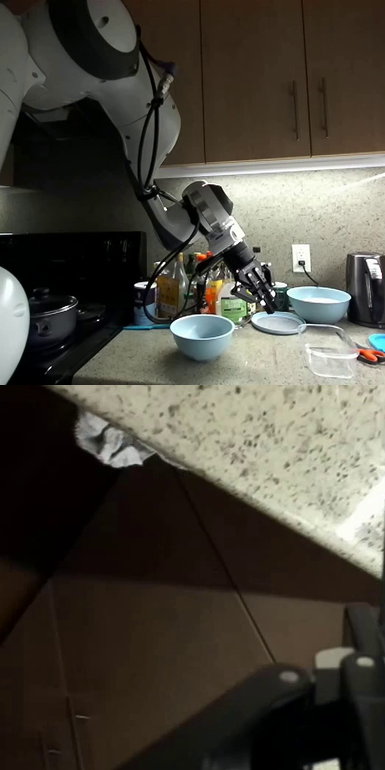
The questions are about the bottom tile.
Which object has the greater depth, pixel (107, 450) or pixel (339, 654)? pixel (107, 450)
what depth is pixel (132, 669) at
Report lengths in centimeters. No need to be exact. about 87 centimeters
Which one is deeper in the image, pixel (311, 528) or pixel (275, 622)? pixel (275, 622)
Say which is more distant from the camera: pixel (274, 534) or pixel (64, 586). pixel (64, 586)
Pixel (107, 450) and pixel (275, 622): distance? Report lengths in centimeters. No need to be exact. about 35 centimeters
